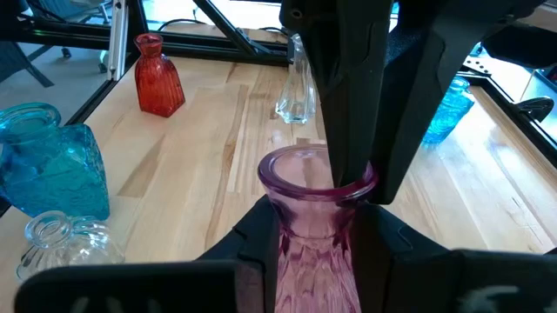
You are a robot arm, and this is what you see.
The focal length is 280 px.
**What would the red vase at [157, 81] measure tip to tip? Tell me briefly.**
About 11.8 centimeters, I think.

